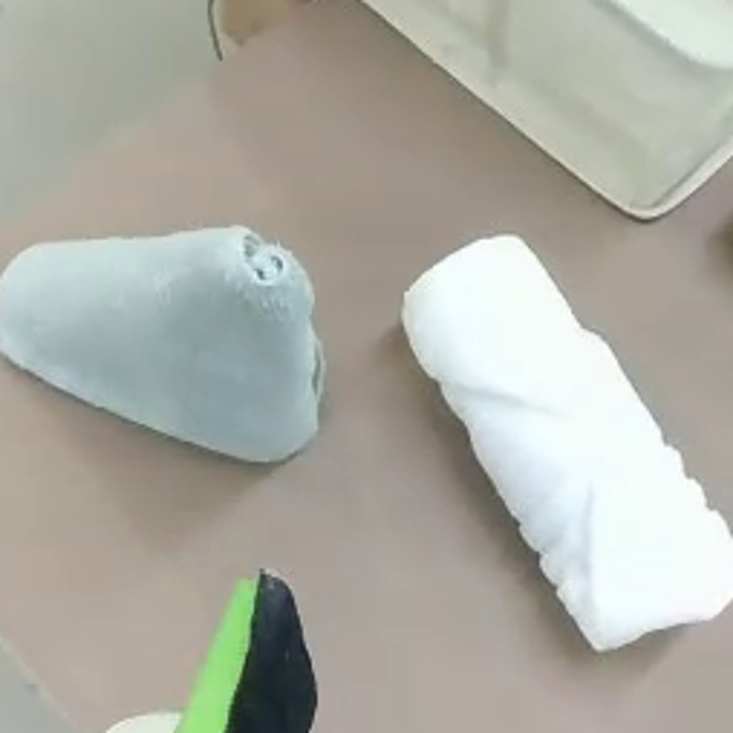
The span of the white towel along its longest direction is eight inches.
The breadth of the white towel is about three inches.
The z-distance from the camera to the white towel is eighteen inches.
